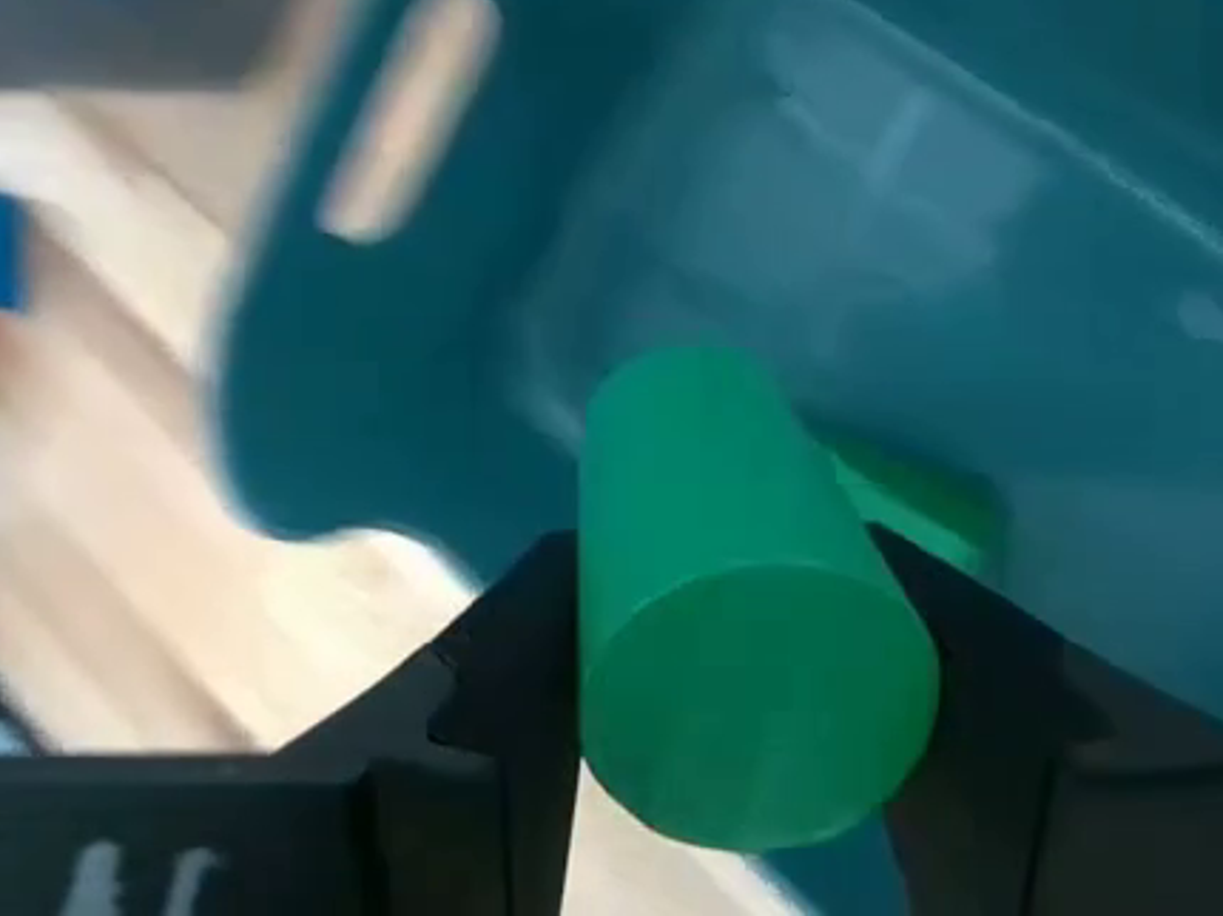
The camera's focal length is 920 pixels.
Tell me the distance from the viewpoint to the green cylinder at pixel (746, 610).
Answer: Somewhere near 7.1 cm.
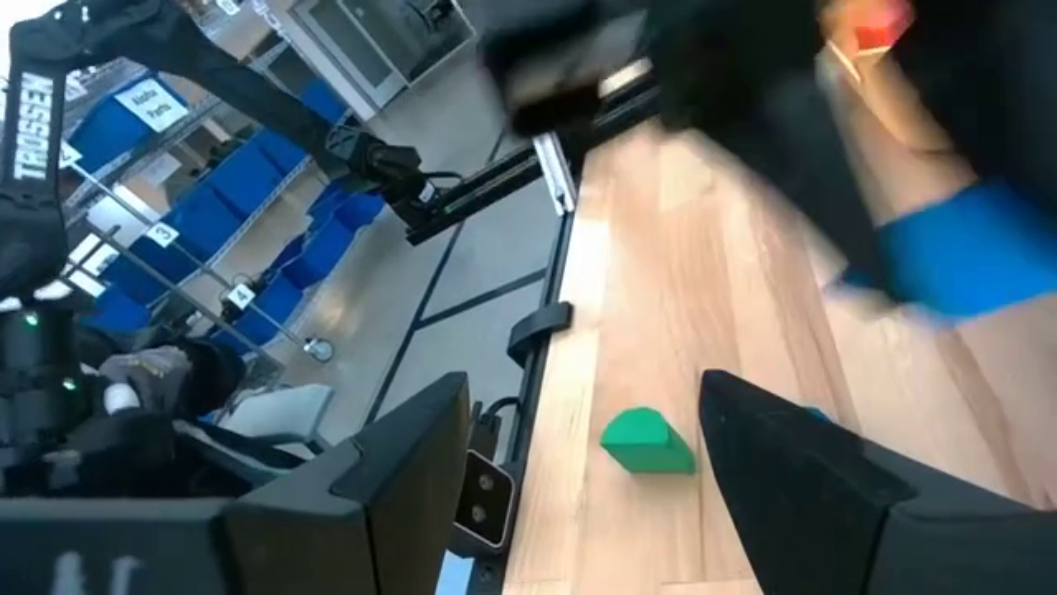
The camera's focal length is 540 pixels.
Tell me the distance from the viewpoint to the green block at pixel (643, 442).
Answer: Somewhere near 25.2 cm.
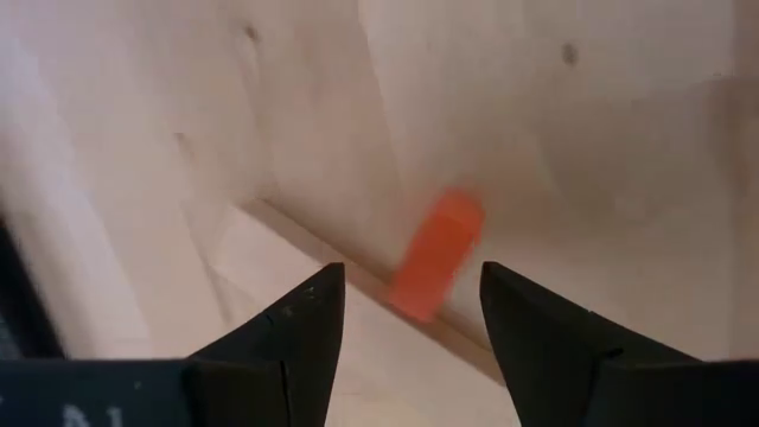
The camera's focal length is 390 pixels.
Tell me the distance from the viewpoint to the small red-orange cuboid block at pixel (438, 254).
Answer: Somewhere near 12.6 cm.
